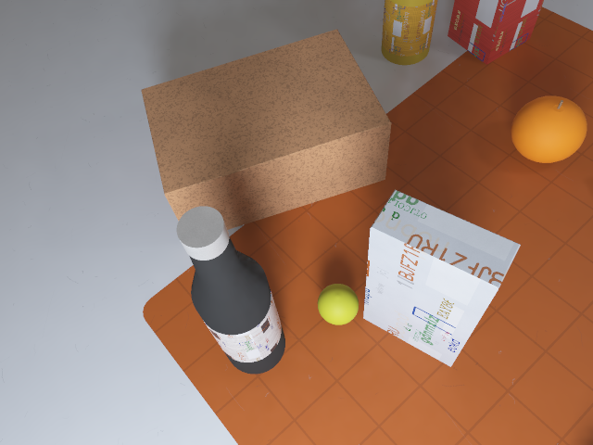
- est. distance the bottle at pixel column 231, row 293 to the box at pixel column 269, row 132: 9 inches
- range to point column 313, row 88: 22 inches
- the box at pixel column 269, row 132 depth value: 21 inches
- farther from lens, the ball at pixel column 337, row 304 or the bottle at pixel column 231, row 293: The ball
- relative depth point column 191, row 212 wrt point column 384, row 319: -7 inches
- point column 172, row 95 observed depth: 22 inches
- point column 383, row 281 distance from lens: 17 inches
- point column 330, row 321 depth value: 20 inches
